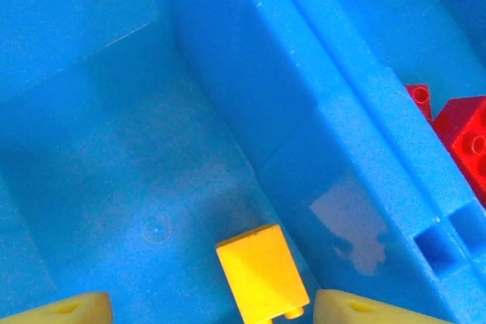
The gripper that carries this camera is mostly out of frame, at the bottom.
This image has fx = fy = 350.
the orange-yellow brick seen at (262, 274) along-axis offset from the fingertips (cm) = 5.6
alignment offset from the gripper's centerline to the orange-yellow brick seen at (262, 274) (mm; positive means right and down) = (24, 36)
